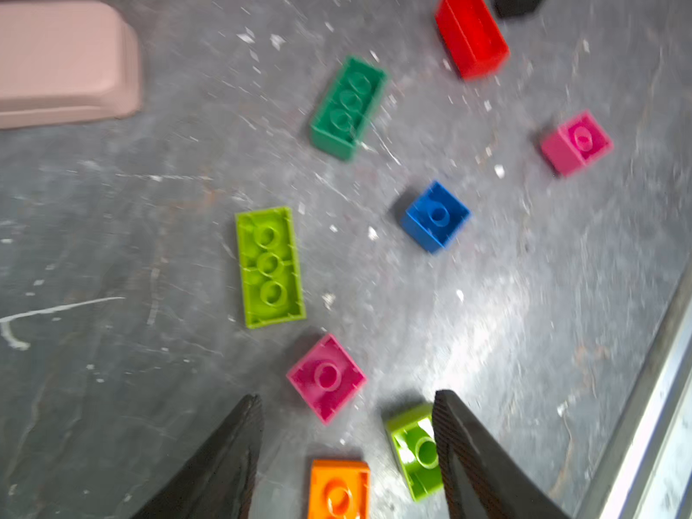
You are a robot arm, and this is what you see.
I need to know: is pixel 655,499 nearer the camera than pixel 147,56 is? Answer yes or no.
yes
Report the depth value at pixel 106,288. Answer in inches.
The camera is 7 inches from pixel 106,288.
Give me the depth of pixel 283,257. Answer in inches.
It's about 7 inches away.
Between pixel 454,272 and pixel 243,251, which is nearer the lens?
Pixel 243,251 is nearer the lens.
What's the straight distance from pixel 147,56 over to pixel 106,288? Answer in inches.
Approximately 6 inches.
